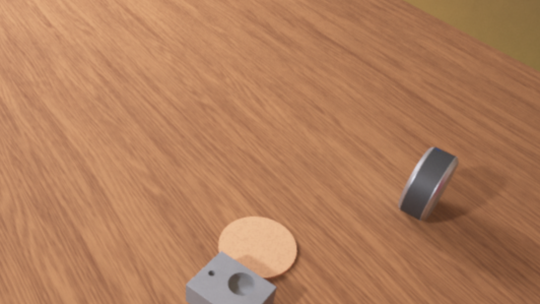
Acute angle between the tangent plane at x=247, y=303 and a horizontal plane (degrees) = 0
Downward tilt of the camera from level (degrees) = 39
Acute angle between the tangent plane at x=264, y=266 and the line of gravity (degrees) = 90
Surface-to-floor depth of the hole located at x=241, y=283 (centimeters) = 0.8
